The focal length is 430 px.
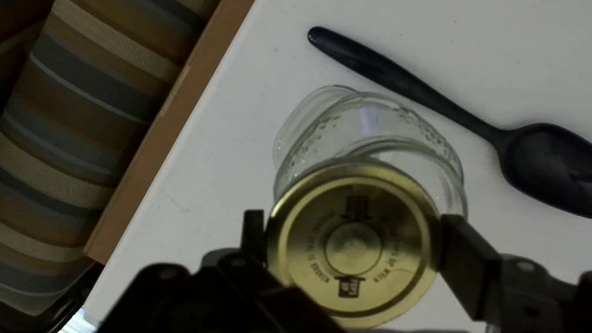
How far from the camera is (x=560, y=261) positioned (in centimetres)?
36.3

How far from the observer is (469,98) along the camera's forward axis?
331 millimetres

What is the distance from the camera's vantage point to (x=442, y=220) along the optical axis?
161mm

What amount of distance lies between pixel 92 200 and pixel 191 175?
12.6 centimetres

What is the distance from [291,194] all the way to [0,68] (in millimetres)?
368

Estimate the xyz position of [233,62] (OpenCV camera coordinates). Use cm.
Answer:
(-4.6, -7.6, 32.0)

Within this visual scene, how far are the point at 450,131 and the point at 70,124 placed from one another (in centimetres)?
31.1

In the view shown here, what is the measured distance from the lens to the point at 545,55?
0.326 metres

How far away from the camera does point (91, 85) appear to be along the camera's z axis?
35.4 cm

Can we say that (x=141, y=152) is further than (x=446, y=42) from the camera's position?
Yes

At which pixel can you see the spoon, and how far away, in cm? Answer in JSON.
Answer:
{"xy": [515, 145], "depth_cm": 32.8}

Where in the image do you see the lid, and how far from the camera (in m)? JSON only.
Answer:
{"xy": [353, 249], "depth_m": 0.154}

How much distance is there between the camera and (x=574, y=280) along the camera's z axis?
367mm

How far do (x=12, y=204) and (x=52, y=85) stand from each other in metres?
0.121

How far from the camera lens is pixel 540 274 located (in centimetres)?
12.0

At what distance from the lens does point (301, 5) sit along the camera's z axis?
31.2 centimetres

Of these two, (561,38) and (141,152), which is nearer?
(561,38)

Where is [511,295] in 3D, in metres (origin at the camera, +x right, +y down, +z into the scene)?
(0.050, 0.030, 0.102)

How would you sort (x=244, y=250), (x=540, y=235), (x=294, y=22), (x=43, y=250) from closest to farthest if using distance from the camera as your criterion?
(x=244, y=250) → (x=294, y=22) → (x=540, y=235) → (x=43, y=250)
